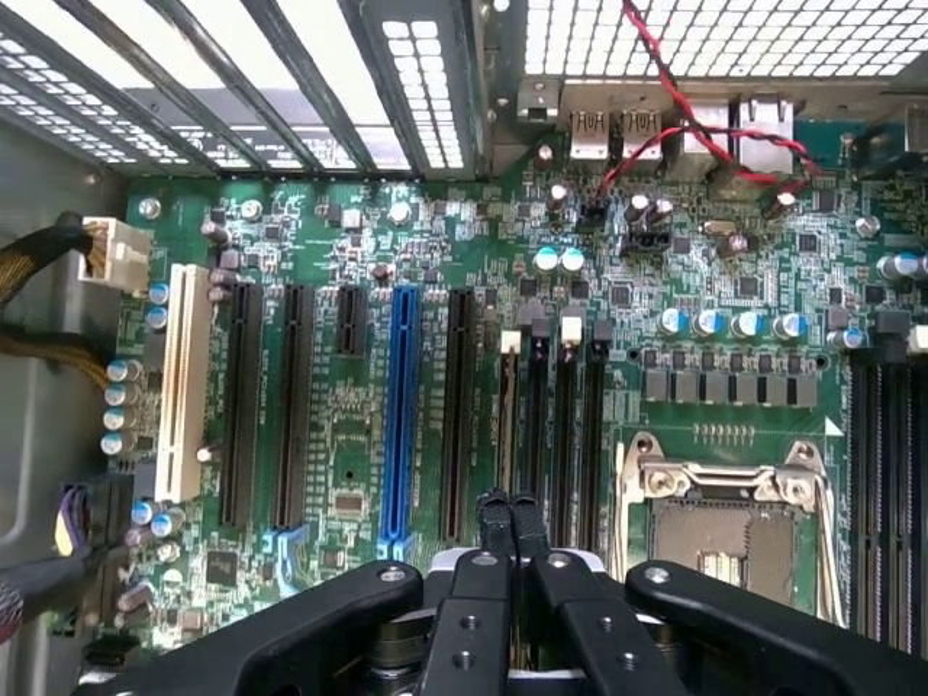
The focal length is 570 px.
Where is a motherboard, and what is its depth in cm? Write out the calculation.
Position in the image: (408, 347)
Endpoints: (107, 401), (850, 372)
Apparent size = √((850 − 107)² + (401 − 372)²) = 744 px
Real size ≈ 27.1 cm
Distance = focal length × real size ÷ apparent size = 570 × 27.1 ÷ 744 = 20.8 cm
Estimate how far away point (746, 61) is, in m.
0.17
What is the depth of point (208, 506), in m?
0.22
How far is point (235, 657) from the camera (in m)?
0.08
